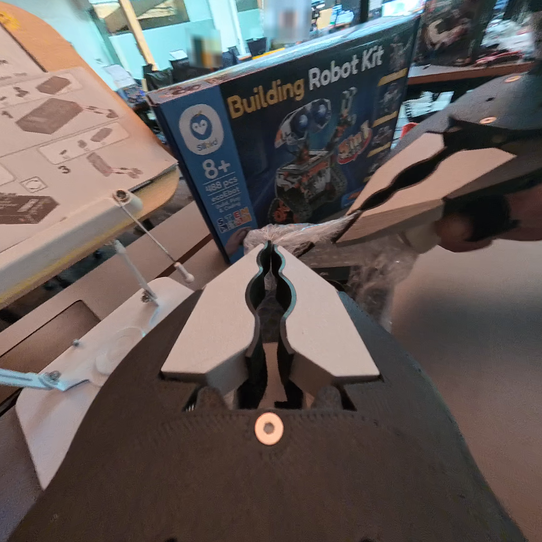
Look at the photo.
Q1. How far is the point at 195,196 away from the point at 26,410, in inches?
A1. 12.4

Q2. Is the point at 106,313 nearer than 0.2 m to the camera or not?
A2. no

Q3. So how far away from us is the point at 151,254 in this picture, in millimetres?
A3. 443

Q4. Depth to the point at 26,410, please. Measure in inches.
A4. 10.3

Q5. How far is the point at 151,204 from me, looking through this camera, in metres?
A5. 0.218

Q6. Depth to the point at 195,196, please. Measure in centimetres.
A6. 27.5

